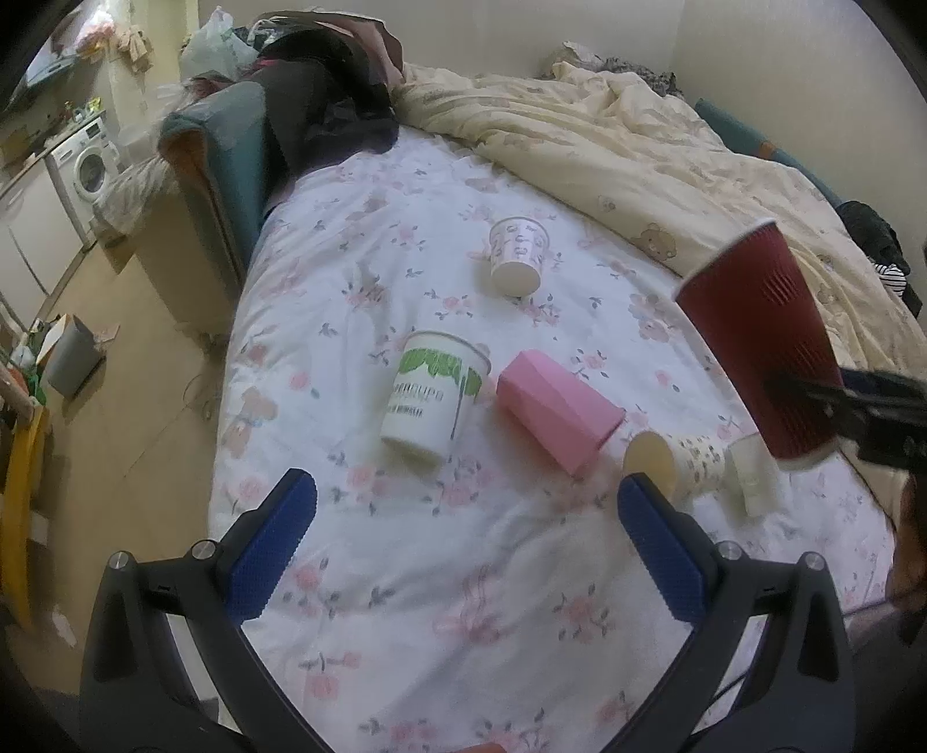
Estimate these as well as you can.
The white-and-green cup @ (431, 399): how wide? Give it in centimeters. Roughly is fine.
Looks like 6 cm.
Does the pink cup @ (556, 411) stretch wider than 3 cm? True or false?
True.
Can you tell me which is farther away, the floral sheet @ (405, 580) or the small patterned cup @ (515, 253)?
the small patterned cup
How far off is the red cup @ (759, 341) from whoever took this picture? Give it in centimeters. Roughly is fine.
It's roughly 13 cm from the lens.
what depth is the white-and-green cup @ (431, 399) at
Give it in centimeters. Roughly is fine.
Its depth is about 24 cm.
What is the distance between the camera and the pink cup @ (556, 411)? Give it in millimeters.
About 252 mm.
